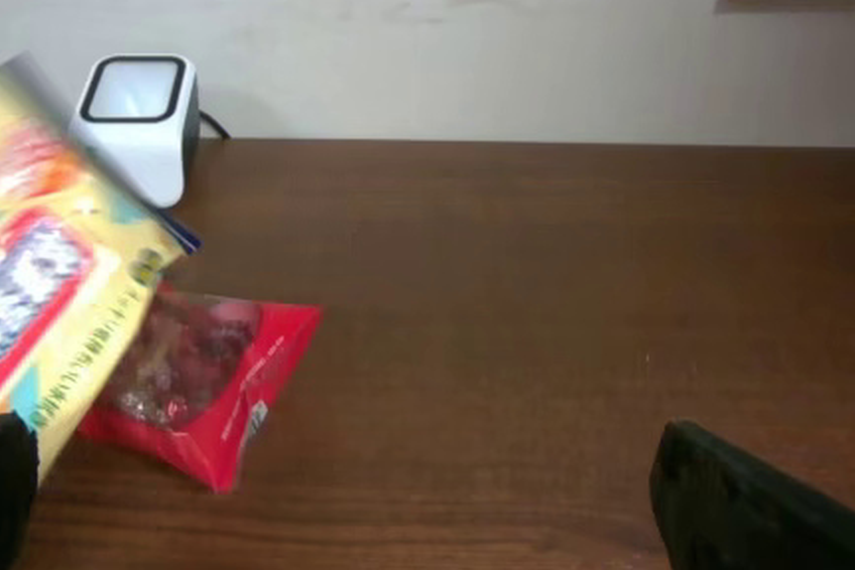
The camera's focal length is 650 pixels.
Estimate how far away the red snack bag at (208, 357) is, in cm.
30.5
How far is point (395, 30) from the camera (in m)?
0.573
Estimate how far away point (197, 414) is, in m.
0.280
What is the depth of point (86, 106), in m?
0.505
